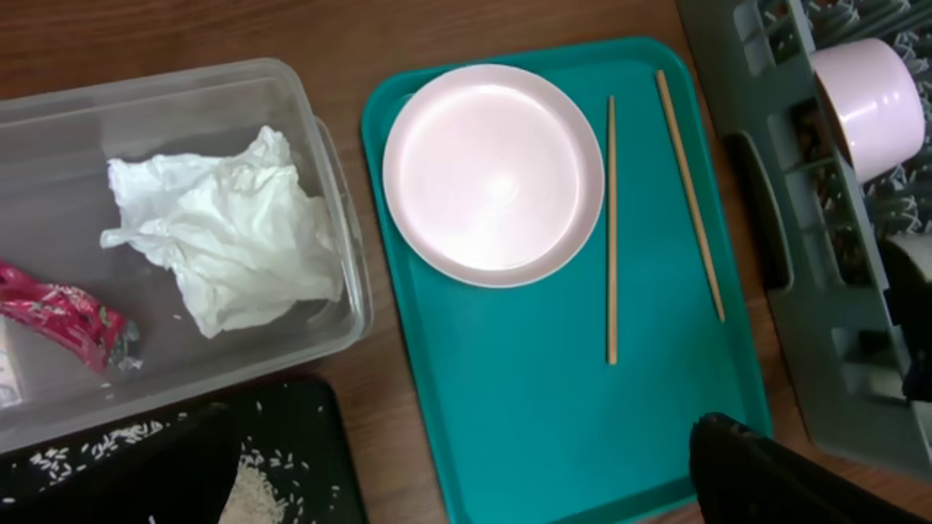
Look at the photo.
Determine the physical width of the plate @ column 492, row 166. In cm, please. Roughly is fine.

Roughly 19 cm.

